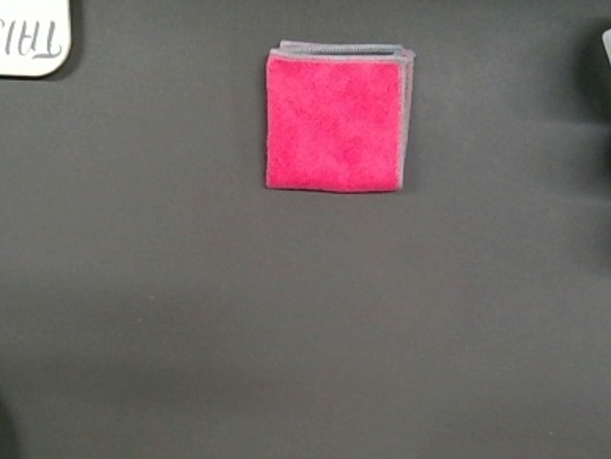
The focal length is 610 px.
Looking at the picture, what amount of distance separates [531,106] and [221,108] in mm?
270

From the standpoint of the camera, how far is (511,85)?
540 millimetres

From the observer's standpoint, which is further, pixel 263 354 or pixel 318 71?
pixel 263 354

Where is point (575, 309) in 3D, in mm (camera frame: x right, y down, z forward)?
(251, 75, 565)

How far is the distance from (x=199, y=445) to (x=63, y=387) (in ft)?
0.485

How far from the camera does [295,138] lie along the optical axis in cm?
53.7

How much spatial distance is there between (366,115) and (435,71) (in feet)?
0.234

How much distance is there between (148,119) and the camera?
1.817ft

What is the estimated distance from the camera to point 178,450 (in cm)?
59.7

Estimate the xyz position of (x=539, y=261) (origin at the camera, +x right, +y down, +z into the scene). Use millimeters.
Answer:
(213, 29, 559)

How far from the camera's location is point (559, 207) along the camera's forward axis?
553 mm

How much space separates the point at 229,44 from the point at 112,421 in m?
0.378

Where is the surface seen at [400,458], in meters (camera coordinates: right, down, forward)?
(0.095, 0.227, 0.590)

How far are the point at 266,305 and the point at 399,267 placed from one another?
128 millimetres

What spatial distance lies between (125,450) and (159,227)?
23.3 cm

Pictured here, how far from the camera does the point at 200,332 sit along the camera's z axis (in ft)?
1.899

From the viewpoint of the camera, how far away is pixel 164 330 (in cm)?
58.0

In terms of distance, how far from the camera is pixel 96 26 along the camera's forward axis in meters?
0.544

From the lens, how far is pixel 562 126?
543mm

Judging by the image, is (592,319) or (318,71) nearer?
(318,71)
